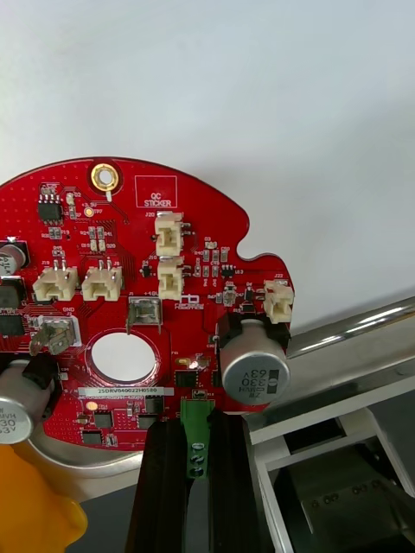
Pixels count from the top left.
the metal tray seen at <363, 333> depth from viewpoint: 7.2 inches
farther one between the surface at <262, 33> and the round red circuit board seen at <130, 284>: the surface at <262, 33>
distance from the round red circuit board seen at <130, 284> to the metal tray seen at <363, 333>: 5.7 inches
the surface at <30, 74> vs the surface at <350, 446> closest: the surface at <30, 74>
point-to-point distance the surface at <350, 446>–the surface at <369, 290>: 15.4 inches
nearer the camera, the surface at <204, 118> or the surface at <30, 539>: the surface at <204, 118>
